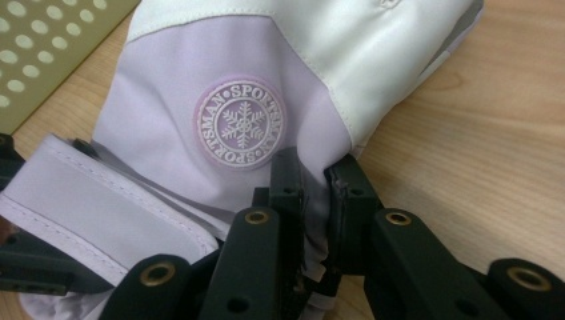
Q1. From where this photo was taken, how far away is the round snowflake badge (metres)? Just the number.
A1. 0.093

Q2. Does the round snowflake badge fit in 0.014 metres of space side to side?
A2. no

